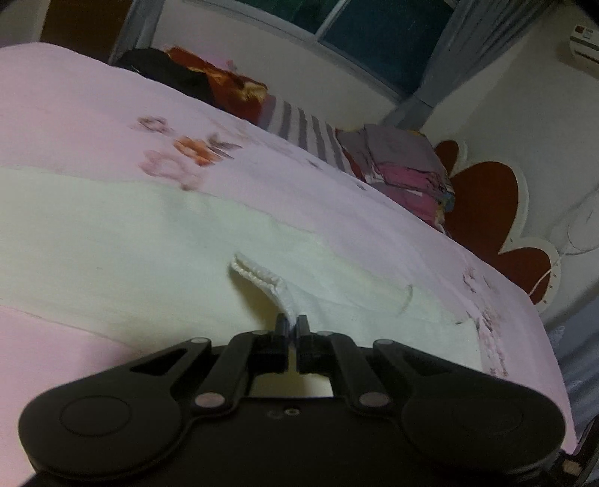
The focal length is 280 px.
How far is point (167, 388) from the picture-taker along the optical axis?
0.062 m

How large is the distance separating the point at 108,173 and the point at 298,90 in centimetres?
165.7

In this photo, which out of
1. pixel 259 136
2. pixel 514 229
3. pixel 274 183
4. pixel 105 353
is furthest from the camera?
pixel 514 229

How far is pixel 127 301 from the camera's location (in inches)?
6.33

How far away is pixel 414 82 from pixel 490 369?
185.6cm

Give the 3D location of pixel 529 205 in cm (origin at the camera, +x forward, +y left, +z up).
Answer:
(99.6, -116.7, 24.8)

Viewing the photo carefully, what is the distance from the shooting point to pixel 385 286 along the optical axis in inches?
12.88

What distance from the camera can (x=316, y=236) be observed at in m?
0.312

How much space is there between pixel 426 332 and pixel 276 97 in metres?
1.684

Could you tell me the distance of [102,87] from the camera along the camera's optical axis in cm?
28.0

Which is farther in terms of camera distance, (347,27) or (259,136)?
(347,27)

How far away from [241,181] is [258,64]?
1.555 meters

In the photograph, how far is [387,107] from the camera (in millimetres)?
1624

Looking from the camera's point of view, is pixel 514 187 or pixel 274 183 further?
pixel 514 187

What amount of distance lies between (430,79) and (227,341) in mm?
1927

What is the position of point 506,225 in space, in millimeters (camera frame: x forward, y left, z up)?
(1091, -1056, 148)

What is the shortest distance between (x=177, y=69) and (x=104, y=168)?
86.0 centimetres

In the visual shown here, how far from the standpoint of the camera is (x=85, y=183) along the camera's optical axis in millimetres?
190

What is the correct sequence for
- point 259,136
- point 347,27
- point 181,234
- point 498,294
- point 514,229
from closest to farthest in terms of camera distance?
point 181,234 → point 259,136 → point 498,294 → point 514,229 → point 347,27

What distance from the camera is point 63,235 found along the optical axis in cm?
15.6

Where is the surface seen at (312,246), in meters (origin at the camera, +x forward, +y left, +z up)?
(0.297, -0.018, 0.009)

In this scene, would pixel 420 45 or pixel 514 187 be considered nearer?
pixel 514 187

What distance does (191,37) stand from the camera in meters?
1.216
